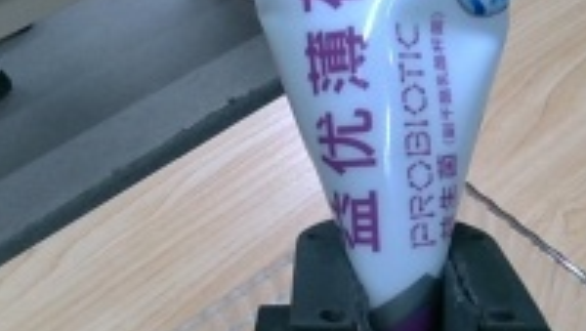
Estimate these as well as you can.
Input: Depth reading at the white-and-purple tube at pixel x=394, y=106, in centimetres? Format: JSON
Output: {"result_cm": 8.0}
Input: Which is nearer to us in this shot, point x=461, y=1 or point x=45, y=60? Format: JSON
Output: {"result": "point x=461, y=1"}
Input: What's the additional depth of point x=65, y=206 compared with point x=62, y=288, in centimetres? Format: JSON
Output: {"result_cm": 105.2}
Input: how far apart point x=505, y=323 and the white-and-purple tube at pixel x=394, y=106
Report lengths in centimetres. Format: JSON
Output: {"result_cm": 3.0}
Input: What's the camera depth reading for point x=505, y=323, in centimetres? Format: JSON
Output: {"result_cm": 7.4}
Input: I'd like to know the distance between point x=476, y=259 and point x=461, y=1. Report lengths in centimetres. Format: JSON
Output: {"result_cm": 3.6}
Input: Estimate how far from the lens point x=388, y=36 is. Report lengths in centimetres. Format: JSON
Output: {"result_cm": 7.8}
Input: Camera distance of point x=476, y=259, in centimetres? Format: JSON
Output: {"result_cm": 9.0}
